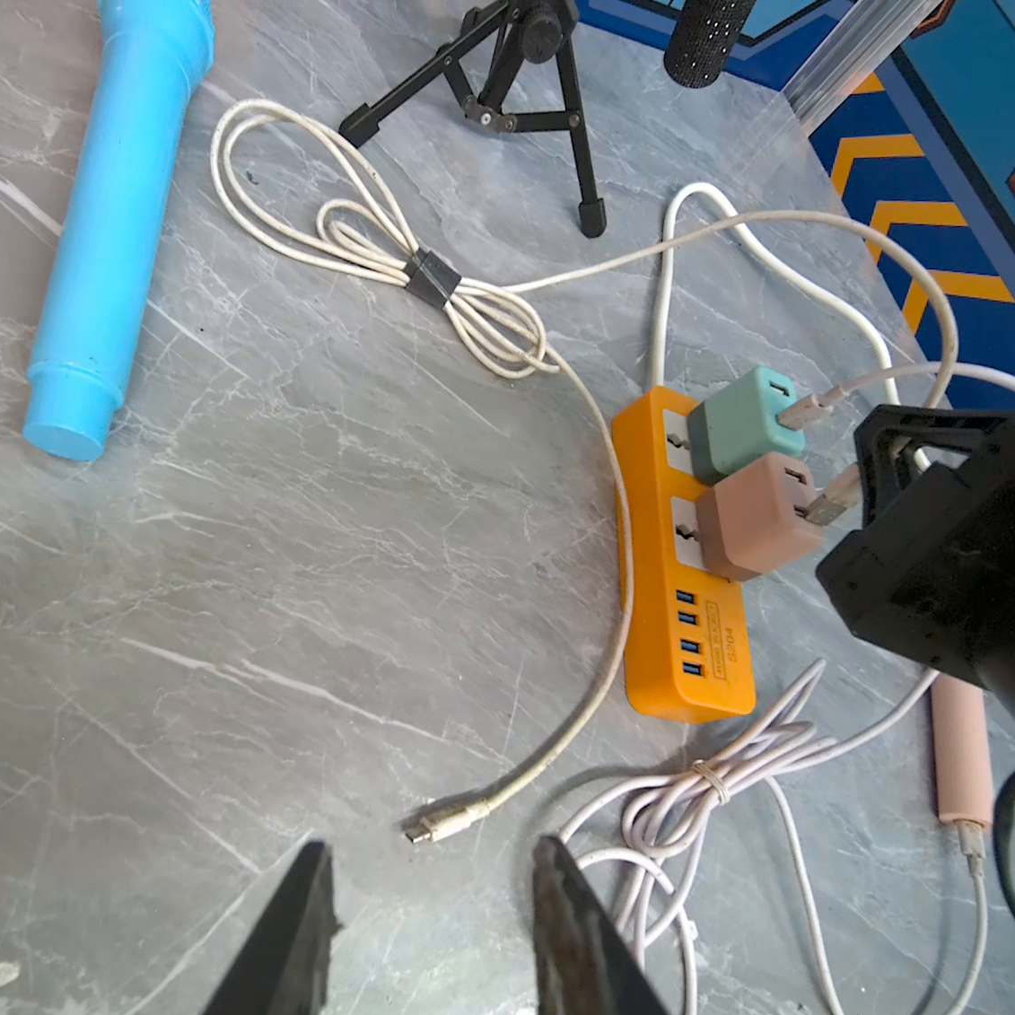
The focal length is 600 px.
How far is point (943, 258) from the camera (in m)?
0.59
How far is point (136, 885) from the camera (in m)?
0.19
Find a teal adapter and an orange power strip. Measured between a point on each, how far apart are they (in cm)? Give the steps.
Teal adapter: pixel (739, 432), depth ≈ 29.0 cm
Orange power strip: pixel (691, 663), depth ≈ 27.0 cm
Difference across the image ≈ 10.5 cm
Depth difference = 29.0 - 27.0 = 2.0 cm
Total distance = √(difference across the image² + depth difference²) = √(10.5² + 2.0²) = 10.7 cm
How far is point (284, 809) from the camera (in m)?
0.21
